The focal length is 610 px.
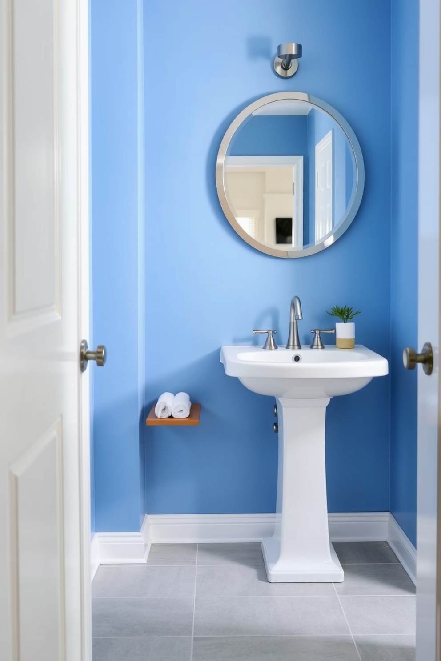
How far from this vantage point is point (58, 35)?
1103 mm

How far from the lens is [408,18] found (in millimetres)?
2312

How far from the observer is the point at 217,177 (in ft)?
8.19

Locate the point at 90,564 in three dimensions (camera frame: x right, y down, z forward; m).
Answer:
(-0.29, 0.51, 1.33)

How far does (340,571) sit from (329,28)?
216cm

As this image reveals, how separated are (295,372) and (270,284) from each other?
643 mm

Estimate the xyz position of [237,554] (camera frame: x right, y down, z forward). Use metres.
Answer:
(0.07, 0.91, 2.48)

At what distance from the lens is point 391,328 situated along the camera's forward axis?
256 centimetres

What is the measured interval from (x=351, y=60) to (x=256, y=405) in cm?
150

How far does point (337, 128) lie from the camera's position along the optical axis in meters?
2.50

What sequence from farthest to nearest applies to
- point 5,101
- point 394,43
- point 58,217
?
point 394,43, point 58,217, point 5,101

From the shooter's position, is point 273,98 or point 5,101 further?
point 273,98

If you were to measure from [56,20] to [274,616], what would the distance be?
71.3 inches

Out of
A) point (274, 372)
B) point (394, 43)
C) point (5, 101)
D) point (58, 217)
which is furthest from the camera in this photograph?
point (394, 43)

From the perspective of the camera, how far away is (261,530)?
2611mm

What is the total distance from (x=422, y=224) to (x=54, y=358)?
28.3 inches

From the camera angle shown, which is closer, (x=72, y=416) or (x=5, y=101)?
(x=5, y=101)

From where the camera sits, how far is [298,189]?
2494 millimetres

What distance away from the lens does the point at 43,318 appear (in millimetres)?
1004

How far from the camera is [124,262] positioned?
2.36 m

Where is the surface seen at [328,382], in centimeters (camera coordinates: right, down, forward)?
(37, 18, 207)

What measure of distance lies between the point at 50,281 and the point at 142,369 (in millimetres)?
1504

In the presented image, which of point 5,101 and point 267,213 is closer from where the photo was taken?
point 5,101
